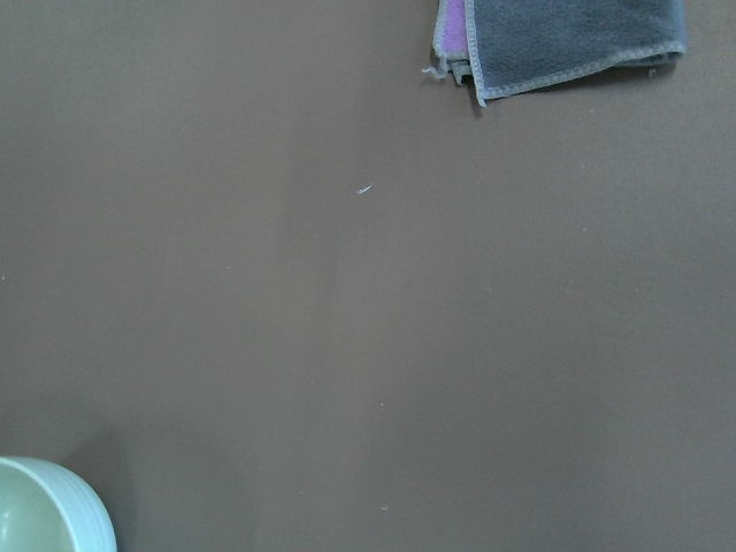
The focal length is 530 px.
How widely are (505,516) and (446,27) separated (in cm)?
27.4

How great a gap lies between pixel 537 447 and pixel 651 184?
15.0 centimetres

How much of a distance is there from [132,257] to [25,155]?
0.130m

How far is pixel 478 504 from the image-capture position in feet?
0.924

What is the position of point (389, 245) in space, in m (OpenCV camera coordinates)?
(0.012, -0.017, 0.312)

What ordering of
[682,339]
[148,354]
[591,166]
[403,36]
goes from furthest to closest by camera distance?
[148,354], [403,36], [591,166], [682,339]

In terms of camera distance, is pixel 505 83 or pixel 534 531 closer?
pixel 534 531

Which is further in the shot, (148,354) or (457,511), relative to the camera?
(148,354)

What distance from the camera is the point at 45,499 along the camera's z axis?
339mm

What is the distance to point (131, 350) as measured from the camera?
0.353 meters

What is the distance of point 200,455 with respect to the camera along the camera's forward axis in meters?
0.330

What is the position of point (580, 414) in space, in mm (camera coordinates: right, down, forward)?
(108, 72, 273)

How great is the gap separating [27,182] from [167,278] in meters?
0.148

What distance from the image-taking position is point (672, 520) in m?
0.256

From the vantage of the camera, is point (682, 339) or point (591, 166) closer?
point (682, 339)

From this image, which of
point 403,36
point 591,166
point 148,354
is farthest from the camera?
point 148,354

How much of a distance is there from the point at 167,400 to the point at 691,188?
32.7 centimetres

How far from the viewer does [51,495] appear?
0.289 meters

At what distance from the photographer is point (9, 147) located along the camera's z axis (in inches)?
15.94

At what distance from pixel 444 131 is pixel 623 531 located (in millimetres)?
231

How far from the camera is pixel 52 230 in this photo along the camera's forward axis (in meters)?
0.383

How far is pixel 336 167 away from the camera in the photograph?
32.8cm

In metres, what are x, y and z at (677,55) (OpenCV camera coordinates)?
(0.159, -0.113, 0.273)
